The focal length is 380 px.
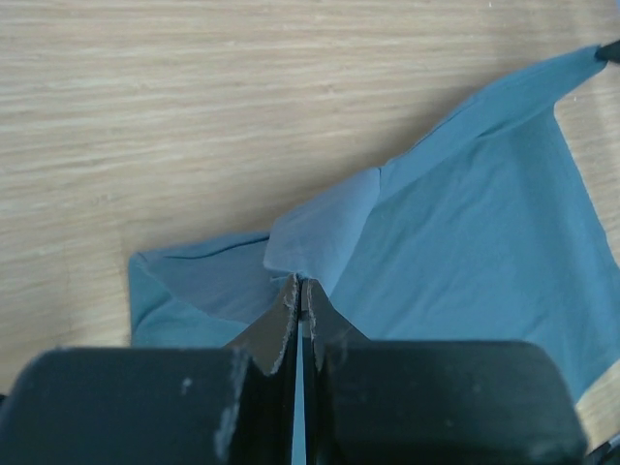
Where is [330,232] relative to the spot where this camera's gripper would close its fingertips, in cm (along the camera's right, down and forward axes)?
(2.2, -2.1, 20.3)

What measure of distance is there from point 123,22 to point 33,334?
0.296 m

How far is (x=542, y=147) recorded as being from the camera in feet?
1.804

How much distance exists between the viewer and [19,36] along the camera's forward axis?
1.086 ft

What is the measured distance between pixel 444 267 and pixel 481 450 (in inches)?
18.02

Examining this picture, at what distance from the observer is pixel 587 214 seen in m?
0.568

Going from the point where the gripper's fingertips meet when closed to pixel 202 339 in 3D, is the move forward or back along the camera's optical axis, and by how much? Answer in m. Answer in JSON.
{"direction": "forward", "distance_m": 0.192}

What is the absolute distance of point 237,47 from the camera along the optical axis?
403 mm

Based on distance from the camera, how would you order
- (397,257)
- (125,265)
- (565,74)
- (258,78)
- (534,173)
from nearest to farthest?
(125,265) < (258,78) < (397,257) < (565,74) < (534,173)

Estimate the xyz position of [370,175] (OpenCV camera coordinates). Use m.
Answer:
(0.063, -0.062, 0.403)

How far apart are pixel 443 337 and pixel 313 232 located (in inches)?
8.70

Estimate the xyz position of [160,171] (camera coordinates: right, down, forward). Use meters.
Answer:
(-0.143, -0.059, 0.359)

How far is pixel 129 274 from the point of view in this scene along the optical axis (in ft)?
1.104

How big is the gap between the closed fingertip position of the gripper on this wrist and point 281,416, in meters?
0.095

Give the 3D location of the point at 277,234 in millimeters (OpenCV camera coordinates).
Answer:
(-31, 0, 354)

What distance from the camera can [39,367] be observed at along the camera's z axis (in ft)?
0.106

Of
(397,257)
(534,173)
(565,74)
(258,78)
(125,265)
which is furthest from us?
(534,173)

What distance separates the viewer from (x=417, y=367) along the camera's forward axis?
0.107ft

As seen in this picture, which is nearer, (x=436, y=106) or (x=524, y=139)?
(x=436, y=106)

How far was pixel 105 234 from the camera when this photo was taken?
335 millimetres

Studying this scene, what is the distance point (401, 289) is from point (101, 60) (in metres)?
0.384

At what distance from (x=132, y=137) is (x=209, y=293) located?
0.163 metres

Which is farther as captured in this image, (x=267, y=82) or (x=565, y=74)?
(x=565, y=74)

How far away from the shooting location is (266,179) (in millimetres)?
395

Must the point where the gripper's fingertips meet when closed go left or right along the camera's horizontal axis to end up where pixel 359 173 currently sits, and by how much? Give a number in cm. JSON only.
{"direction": "right", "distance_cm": 5.6}

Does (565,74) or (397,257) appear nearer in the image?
(397,257)

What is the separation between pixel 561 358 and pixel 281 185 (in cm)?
44.7
